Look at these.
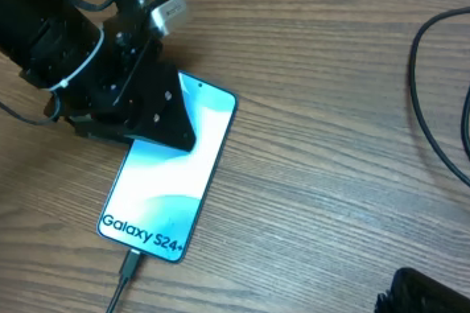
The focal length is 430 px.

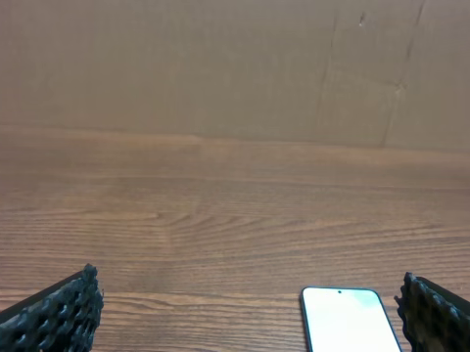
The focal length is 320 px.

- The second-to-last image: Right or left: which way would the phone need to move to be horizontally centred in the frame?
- right
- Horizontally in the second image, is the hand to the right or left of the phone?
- left
